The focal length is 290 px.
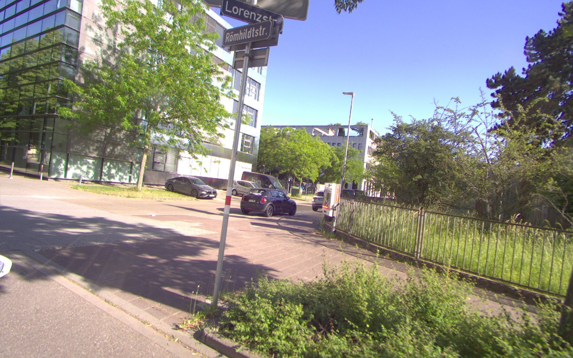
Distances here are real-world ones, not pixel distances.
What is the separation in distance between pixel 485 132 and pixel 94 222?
11.0 m

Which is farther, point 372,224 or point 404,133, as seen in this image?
point 404,133

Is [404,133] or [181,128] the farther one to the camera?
[181,128]

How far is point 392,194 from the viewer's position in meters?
13.7

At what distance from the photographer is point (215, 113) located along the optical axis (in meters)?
21.3

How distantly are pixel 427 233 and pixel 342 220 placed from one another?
2.83m

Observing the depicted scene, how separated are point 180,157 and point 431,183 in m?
19.2

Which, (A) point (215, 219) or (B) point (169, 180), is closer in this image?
(A) point (215, 219)

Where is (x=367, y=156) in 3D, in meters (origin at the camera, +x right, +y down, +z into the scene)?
(20.31, -7.50, 75.02)

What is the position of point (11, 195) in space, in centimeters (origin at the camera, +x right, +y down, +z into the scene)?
(-1148, 35, 1224)

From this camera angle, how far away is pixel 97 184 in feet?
68.3

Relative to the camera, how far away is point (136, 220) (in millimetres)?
9240

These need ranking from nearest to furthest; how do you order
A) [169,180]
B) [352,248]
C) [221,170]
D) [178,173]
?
[352,248] < [169,180] < [178,173] < [221,170]

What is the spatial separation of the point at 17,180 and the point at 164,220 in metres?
13.6

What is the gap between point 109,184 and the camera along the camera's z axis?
71.1 ft

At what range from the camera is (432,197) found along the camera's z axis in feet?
48.6

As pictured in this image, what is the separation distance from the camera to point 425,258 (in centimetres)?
642

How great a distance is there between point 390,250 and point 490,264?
2.06m

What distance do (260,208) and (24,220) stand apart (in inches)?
360

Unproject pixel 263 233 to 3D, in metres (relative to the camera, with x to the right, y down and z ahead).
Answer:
(-0.71, 1.33, 8.77)

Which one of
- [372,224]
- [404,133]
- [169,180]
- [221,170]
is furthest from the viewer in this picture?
[221,170]

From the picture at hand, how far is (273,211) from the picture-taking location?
1552 centimetres

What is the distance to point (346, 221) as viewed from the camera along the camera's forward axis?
33.6 feet
